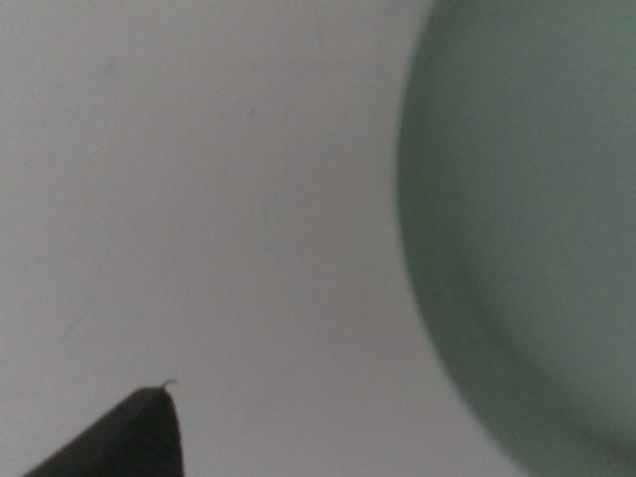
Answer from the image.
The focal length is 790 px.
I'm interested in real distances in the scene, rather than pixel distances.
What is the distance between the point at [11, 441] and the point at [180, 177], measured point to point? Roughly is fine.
8 cm
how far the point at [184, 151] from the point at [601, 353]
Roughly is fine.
12 cm
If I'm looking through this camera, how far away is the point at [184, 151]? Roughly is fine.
20 cm
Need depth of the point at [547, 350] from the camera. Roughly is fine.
20 cm
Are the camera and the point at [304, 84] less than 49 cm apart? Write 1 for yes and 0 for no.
1
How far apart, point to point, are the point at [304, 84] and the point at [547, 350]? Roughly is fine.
9 cm
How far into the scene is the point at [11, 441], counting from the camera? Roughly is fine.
21 cm
